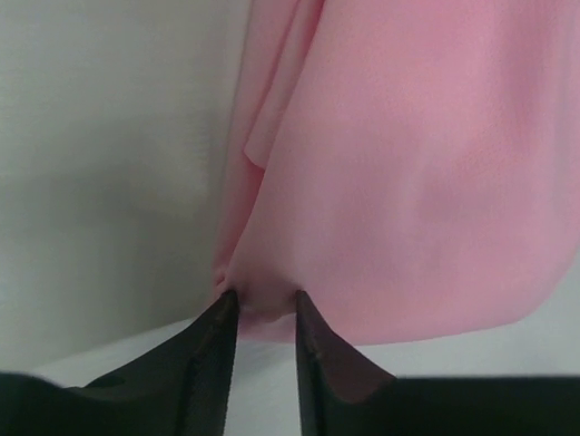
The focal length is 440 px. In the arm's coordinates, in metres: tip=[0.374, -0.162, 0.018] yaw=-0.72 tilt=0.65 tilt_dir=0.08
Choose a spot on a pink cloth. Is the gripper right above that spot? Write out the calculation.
Pink cloth: at (433, 134)
Where the gripper would land: (263, 297)
Error right in the picture ≈ 0.051 m
Error up in the picture ≈ 0.054 m
Picture right, in the arm's axes = (cos(yaw), sin(yaw)) = (cos(-0.72), sin(-0.72)) = (0.752, -0.659)
Picture up, in the arm's axes = (-sin(yaw), cos(yaw)) = (0.659, 0.752)
Move = error right × picture right + error up × picture up = 0.051 × (0.752, -0.659) + 0.054 × (0.659, 0.752) = (0.074, 0.007) m
New position = tip + move = (0.374, -0.162) + (0.074, 0.007) = (0.448, -0.155) m
Distance to move = √(0.074² + 0.007²) = 0.074 m
Lined up (within 0.02 m)? 0.074 ≥ 0.02, so no
